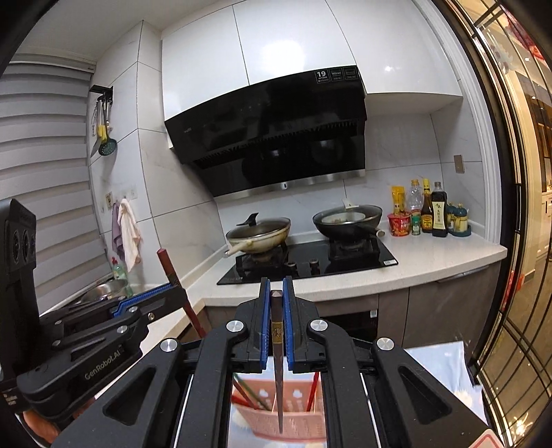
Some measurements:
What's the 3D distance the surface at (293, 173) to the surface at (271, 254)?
That's roughly 0.440 meters.
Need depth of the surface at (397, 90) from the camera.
Roughly 0.620 meters.
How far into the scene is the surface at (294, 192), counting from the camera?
Looks like 1.213 meters.
